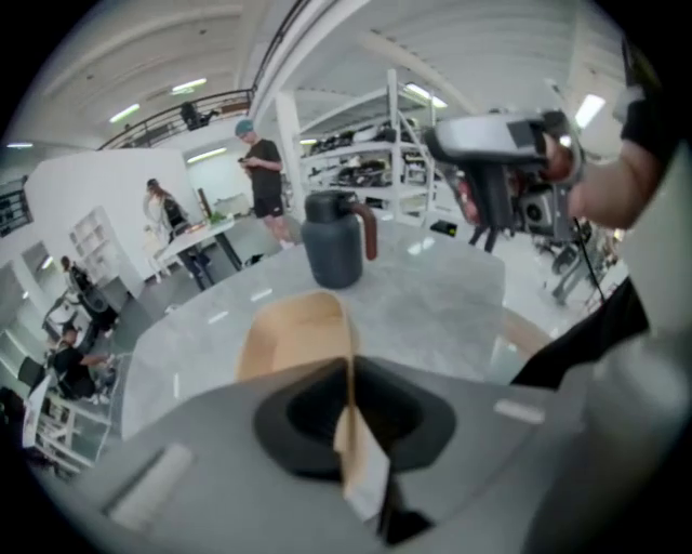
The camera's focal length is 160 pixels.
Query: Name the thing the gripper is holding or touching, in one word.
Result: Tray
Query: Find the distance between pixel [476, 359] and the camera. Give it in inches.
Result: It's about 8.6 in away.
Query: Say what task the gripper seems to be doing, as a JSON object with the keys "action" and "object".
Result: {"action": "gripping by the edge", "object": "tan open tray"}
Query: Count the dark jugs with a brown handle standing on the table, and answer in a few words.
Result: Just one jug
Query: Compute the depth of the grey marble counter at [433, 299] in camera coordinates. Give it in inches.
Result: Roughly 13.4 in.
